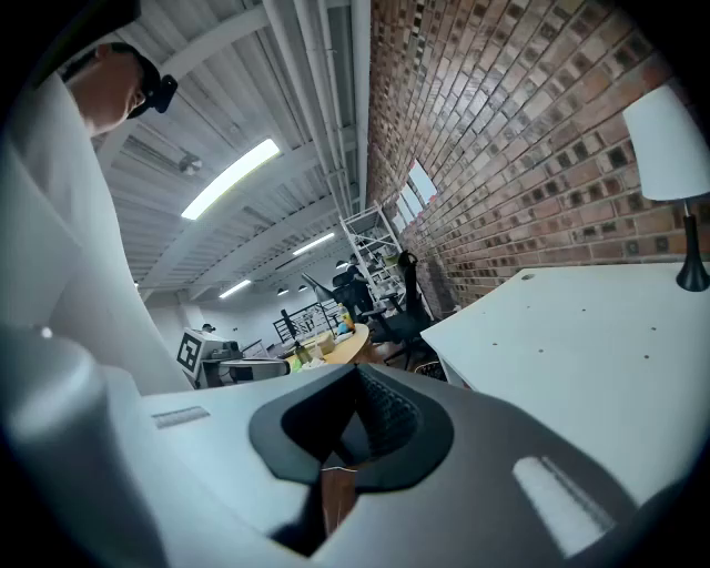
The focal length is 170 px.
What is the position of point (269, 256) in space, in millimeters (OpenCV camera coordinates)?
(-2511, -763, 4413)

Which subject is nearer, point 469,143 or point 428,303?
point 469,143

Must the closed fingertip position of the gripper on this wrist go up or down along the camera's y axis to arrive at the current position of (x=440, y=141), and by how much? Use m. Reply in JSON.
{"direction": "up", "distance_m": 0.837}

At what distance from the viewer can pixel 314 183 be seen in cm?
288.8

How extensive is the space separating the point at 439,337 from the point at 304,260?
467.1 cm

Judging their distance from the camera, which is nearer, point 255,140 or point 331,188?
point 255,140

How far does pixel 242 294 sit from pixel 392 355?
475.4cm

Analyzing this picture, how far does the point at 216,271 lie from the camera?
12.166 ft

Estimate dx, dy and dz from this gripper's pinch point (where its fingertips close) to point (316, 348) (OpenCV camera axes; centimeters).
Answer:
(-20.8, 29.4, 73.6)

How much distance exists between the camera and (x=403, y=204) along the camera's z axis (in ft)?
5.353

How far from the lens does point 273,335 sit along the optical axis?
452.4cm

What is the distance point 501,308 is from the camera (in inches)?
17.96

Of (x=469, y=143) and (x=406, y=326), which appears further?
(x=406, y=326)

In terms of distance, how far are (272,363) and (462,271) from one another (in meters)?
1.358

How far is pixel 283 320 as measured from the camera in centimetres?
468.4

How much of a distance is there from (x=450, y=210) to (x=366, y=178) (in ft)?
6.012

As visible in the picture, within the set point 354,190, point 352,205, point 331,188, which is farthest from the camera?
point 352,205

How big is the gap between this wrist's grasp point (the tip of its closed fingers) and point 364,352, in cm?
79.2

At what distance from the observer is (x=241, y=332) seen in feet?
13.853

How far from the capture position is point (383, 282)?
8.619 feet

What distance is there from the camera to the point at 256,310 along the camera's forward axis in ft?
14.865

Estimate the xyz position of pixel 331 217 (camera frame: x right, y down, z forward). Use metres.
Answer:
(-0.688, -1.728, 4.207)

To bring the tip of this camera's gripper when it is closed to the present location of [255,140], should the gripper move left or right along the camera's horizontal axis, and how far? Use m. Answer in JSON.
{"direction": "left", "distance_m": 1.195}

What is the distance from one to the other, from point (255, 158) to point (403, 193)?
1.421 meters

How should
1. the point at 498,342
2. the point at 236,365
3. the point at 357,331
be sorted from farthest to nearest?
1. the point at 357,331
2. the point at 498,342
3. the point at 236,365

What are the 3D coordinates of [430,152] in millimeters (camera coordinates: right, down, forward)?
(456, -813, 832)

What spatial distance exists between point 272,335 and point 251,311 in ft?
3.173
